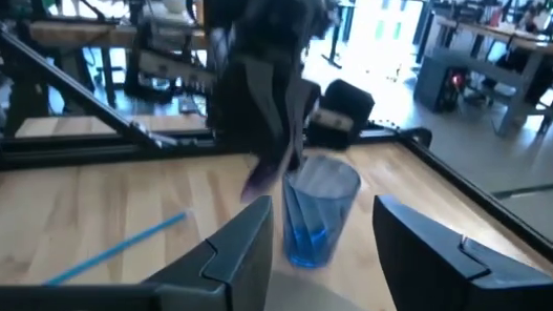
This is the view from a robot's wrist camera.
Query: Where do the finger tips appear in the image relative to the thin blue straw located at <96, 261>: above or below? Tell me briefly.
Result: The finger tips appear above the thin blue straw located at <96, 261> in the image.
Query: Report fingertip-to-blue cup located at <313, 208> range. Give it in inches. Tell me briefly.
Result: Roughly 9.9 in.
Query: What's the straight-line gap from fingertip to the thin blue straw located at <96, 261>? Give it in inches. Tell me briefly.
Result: It measures 14.7 in.
